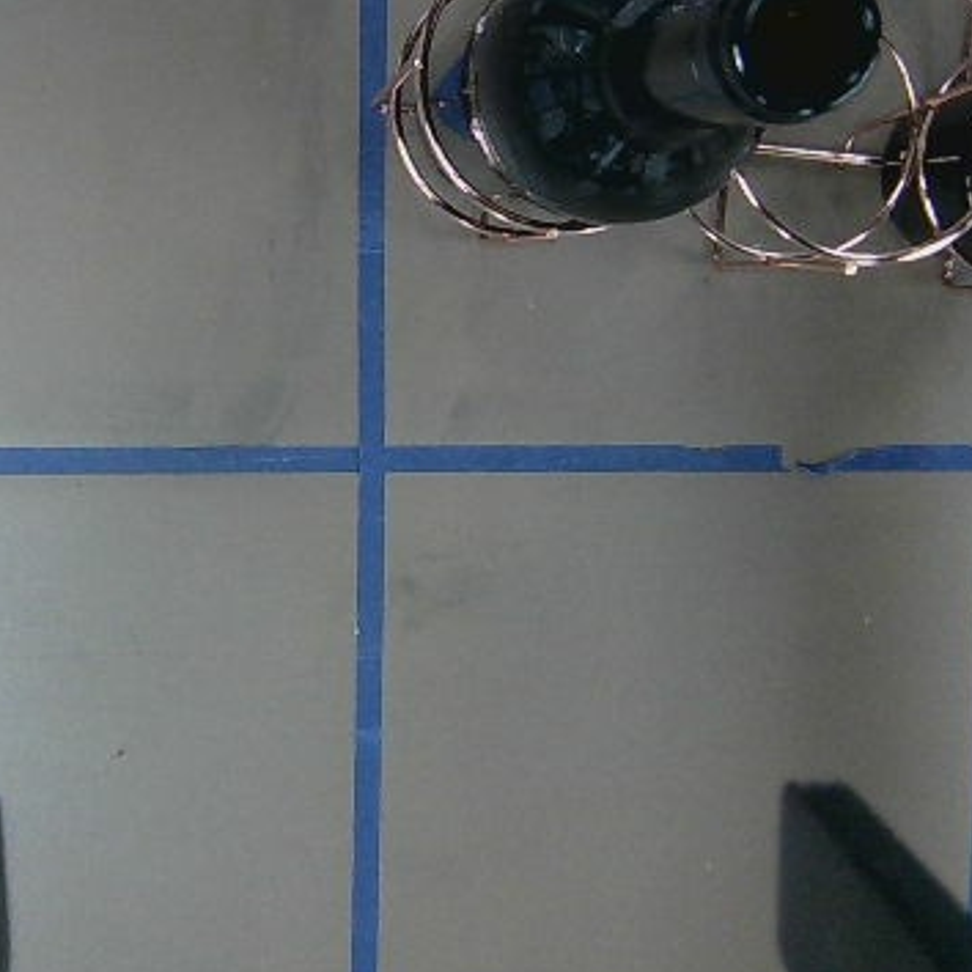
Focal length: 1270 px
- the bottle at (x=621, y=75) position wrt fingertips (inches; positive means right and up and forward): (2.3, 4.2, 4.8)
